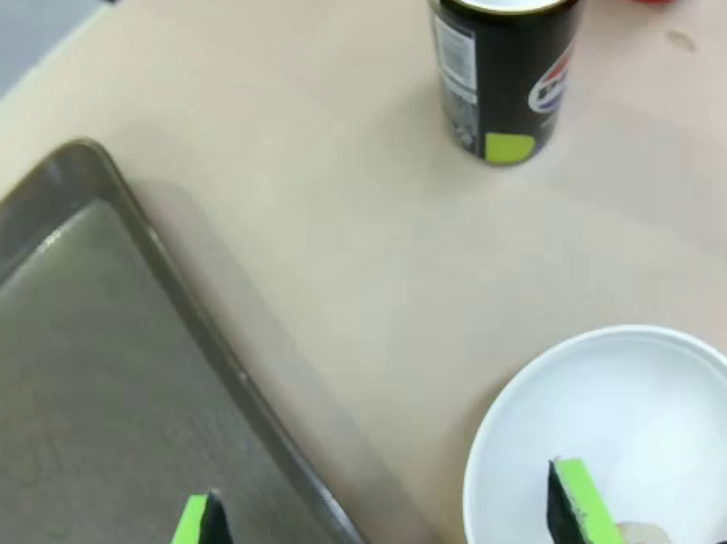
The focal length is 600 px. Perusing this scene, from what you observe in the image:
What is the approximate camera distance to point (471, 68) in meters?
0.19

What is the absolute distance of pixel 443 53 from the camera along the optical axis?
0.20 meters

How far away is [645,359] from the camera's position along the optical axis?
216 millimetres

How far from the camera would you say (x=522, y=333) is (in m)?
0.24

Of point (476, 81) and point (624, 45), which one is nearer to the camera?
point (476, 81)

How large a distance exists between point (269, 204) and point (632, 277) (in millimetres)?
163

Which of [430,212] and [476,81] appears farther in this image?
[430,212]

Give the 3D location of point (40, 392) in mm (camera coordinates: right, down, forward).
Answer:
(-144, 54, 236)

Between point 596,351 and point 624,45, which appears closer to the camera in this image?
point 596,351

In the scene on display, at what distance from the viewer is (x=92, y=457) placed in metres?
0.23

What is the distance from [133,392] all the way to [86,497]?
5.3 cm

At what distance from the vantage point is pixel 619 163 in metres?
0.26

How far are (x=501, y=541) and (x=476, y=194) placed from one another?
14.4 centimetres

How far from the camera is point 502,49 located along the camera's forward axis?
7.04 inches

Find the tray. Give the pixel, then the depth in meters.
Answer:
[46, 418], 0.234 meters

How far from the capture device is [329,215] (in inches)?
10.00

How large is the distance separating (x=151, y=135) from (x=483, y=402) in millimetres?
192

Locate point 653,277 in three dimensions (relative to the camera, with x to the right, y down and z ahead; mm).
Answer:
(130, 3, 245)
